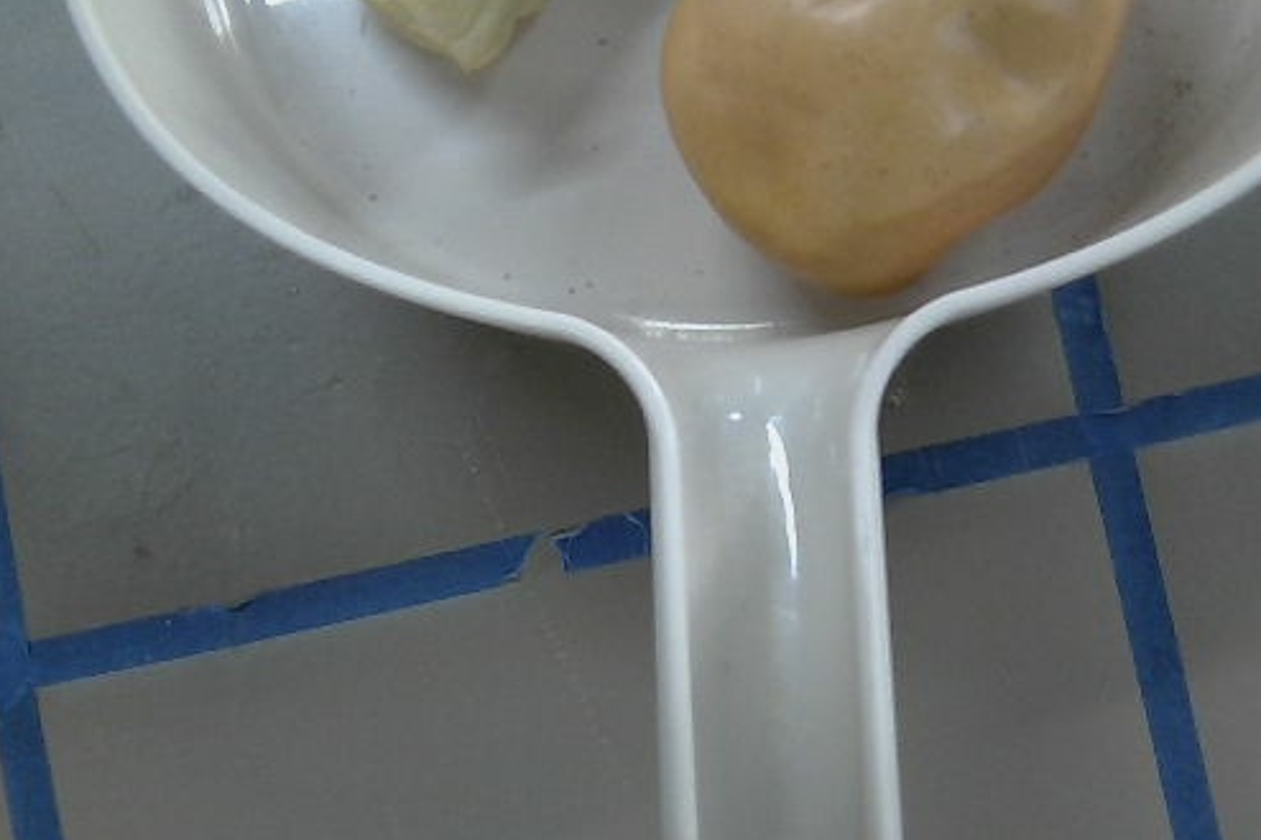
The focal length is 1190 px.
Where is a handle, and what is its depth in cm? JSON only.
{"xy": [772, 596], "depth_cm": 14.7}
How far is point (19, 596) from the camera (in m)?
0.25
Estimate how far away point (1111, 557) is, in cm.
25.8
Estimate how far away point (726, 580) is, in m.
0.15
